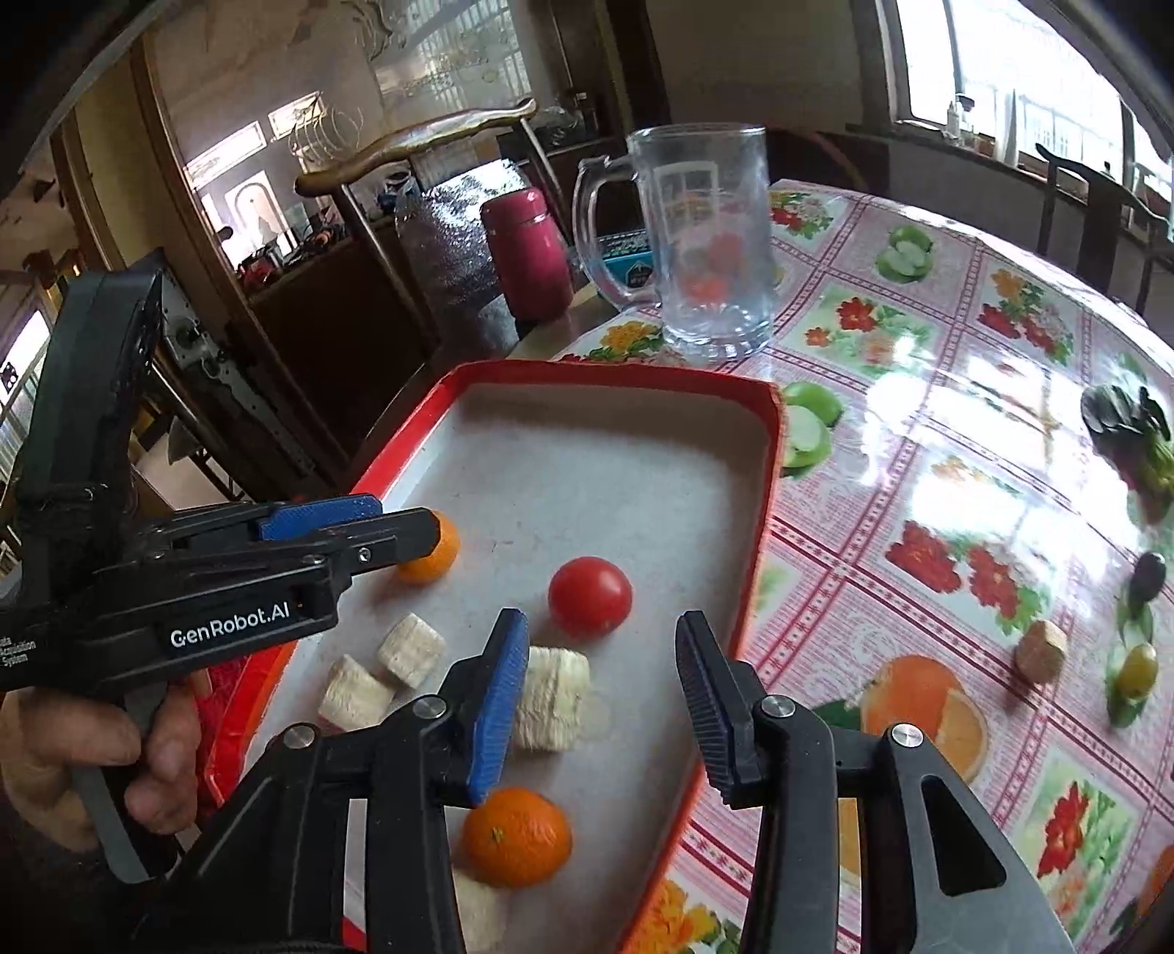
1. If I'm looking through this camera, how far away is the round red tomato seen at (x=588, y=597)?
Looks like 0.163 m.
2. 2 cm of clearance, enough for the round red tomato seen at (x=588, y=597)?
No.
